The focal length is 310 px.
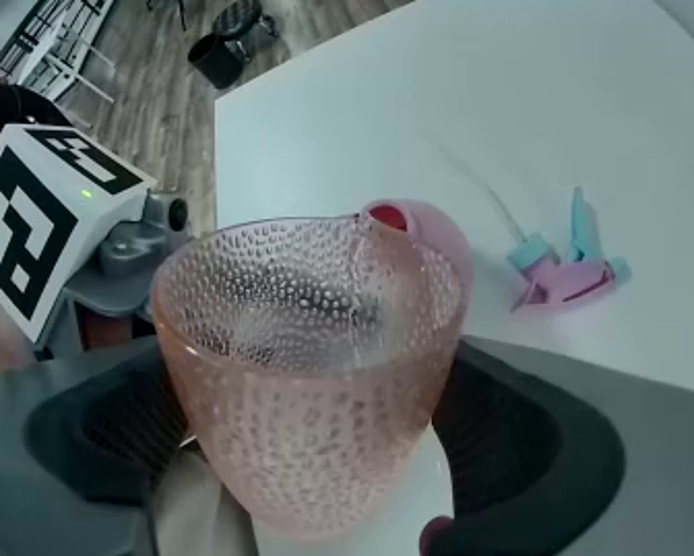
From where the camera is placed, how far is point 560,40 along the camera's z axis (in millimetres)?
240

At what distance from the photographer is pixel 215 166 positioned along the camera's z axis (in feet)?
1.209

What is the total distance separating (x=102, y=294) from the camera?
95mm

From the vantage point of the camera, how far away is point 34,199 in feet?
0.253

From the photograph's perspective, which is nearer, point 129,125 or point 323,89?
point 323,89

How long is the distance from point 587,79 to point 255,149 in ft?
1.242

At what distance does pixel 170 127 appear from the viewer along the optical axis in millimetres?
1603

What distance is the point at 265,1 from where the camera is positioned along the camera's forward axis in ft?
5.095

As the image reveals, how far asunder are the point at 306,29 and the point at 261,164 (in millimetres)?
1620

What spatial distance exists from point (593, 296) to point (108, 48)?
4377 millimetres

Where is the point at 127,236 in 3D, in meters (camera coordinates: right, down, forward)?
(-0.085, -0.012, 0.105)

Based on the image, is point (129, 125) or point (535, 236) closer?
point (535, 236)

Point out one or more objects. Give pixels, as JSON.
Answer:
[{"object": "tilted cup", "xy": [310, 364]}]

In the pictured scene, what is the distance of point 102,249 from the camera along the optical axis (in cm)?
9.7

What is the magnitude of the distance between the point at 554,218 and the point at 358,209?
6.81 inches

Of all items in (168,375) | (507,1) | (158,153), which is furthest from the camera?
(158,153)

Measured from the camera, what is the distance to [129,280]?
0.344ft

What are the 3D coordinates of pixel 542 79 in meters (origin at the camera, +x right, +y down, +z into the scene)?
(0.202, -0.181, 0.246)
